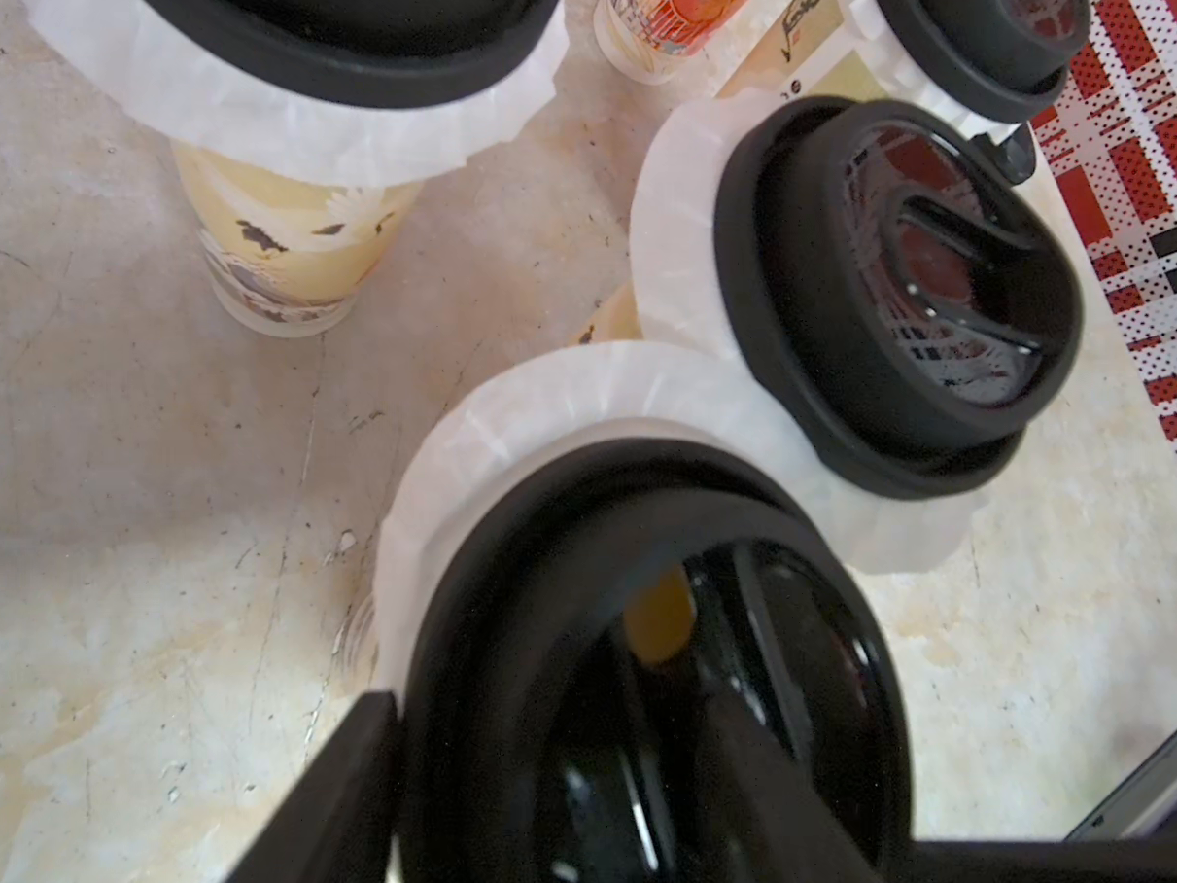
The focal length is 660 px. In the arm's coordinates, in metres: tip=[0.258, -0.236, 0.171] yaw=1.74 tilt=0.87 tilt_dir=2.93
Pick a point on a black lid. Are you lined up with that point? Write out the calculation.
Black lid: pixel (650, 688)
Going straight down, the gripper lands at: (543, 725)
Offset right in the picture ≈ 0.009 m
Offset up in the picture ≈ 0.006 m
Picture right, in the arm's axes = (cos(yaw), sin(yaw)) = (cos(1.74), sin(1.74)) = (-0.168, 0.986)
Picture up, in the arm's axes = (-sin(yaw), cos(yaw)) = (-0.986, -0.168)
Move = offset right · picture right + offset up · picture up = 0.009 · (-0.168, 0.986) + 0.006 · (-0.986, -0.168) = (-0.007, 0.008) m
New position = tip + move = (0.258, -0.236) + (-0.007, 0.008) = (0.251, -0.228) m
Length of the move = √((-0.007)² + 0.008²) = 0.011 m
Lined up (within 0.02 m)? 0.011 < 0.02, so yes
